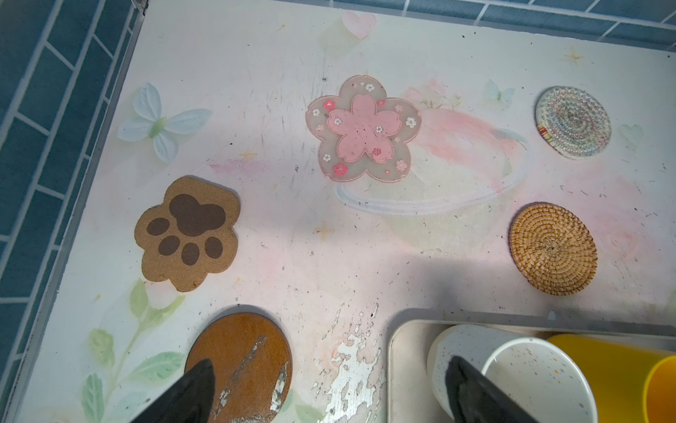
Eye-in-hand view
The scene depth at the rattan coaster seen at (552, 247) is 29.4 centimeters.
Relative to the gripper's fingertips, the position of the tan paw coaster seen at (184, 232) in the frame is higher.
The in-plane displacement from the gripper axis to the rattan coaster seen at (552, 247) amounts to 27.6 centimeters right and 6.9 centimeters down.
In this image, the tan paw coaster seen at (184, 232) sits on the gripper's left.
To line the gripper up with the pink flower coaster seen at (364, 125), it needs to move 4.6 centimeters right.
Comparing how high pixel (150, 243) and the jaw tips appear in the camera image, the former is higher.
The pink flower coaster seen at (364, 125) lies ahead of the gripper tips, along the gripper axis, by 28.1 centimeters.
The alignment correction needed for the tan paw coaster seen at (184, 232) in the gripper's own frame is 17.2 centimeters left and 4.6 centimeters down.
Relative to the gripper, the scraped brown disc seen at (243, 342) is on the left.
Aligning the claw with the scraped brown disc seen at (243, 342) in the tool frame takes 9.3 centimeters left and 13.0 centimeters down.
